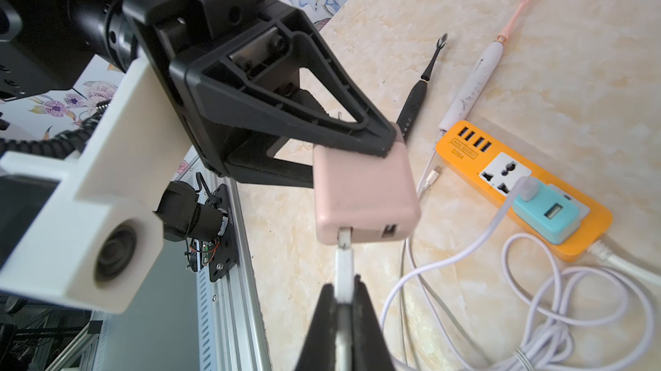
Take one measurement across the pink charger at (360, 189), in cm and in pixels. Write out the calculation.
Real span ≈ 3.8 cm
Edges: (315, 200), (412, 178)
Span in the image = √((412 − 315)² + (200 − 178)²) = 99 px
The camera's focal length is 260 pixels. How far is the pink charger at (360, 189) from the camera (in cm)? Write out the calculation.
Depth = focal length × real span ÷ span in the image = 260 × 3.8 ÷ 99 = 10.0 cm
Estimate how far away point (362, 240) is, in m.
0.104
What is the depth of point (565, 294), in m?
0.220
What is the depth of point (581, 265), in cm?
22.5
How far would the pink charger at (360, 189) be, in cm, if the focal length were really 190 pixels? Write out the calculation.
Depth = focal length × real span ÷ span in the image = 190 × 3.8 ÷ 99 = 7.3 cm
